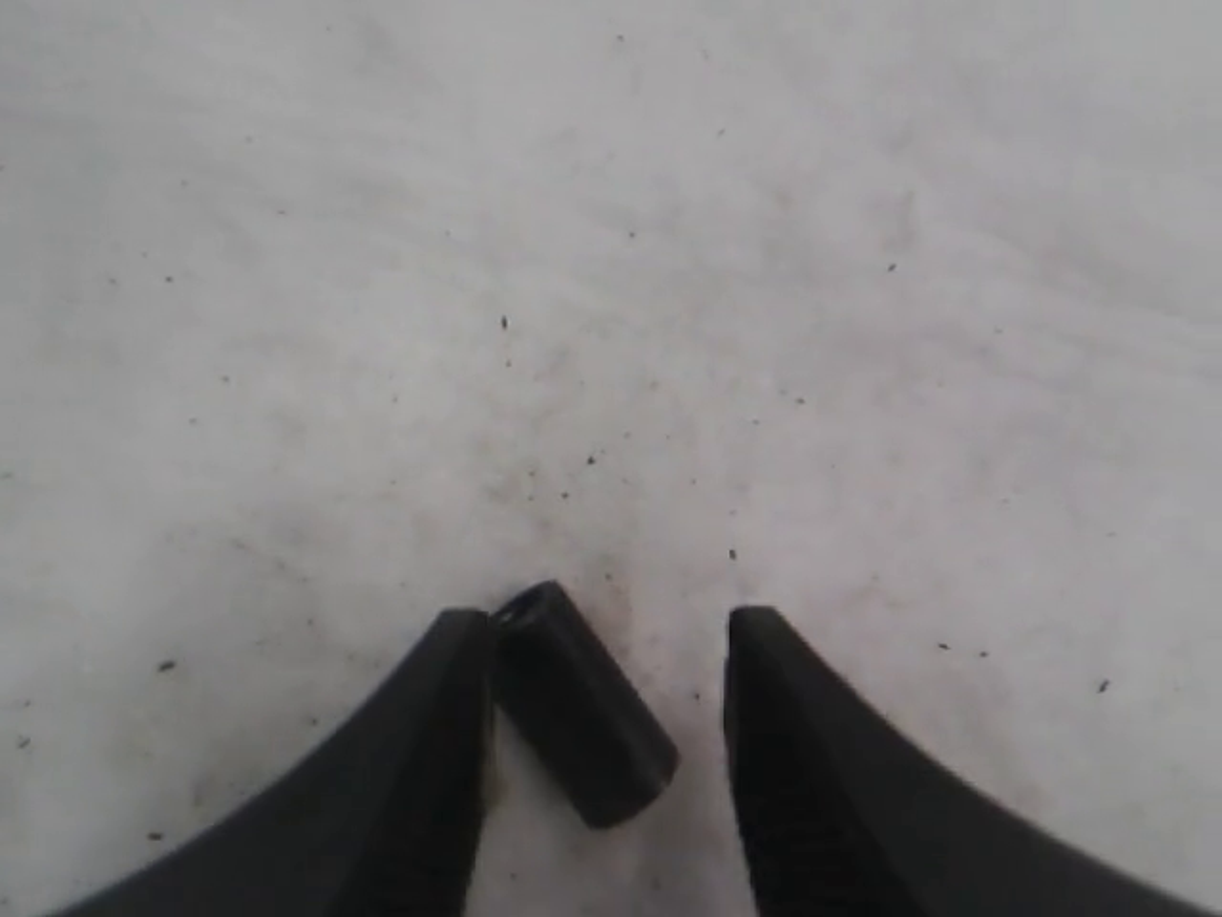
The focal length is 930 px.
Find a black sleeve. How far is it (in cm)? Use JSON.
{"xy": [583, 705], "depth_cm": 13.8}
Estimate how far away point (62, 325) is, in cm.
14.2
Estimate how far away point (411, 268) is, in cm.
15.4
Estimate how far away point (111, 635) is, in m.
0.139
